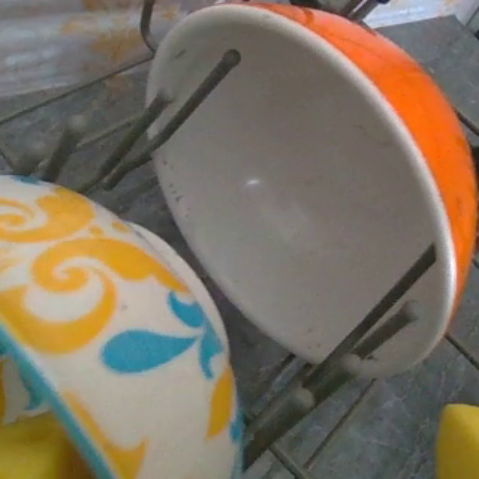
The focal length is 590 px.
What is the remaining forward travel for the fingers to reach the orange bowl at (386, 142)?
A: 1.9 centimeters
B: 5.6 centimeters
C: 2.7 centimeters
D: 3.9 centimeters
B

What's the left-right and up-down distance between where the gripper is pointing and the orange bowl at (386, 142)?
A: right 2.5 centimeters, then up 2.9 centimeters
B: left 2.5 centimeters, then down 2.9 centimeters
C: left 2.5 centimeters, then up 2.9 centimeters
D: right 2.5 centimeters, then down 2.9 centimeters
A

Work out how far the gripper fingertips are from the yellow-and-blue patterned bowl at (59, 294).
A: 4.0 centimeters
B: 2.2 centimeters
A

